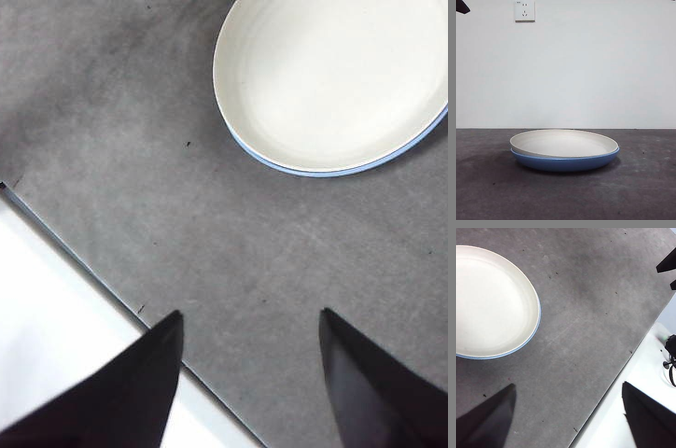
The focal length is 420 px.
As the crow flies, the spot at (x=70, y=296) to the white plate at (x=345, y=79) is 0.315 metres.
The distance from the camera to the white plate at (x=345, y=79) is 0.344 metres.
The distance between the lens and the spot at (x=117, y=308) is 0.388 metres.
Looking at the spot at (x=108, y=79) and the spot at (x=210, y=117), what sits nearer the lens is the spot at (x=210, y=117).
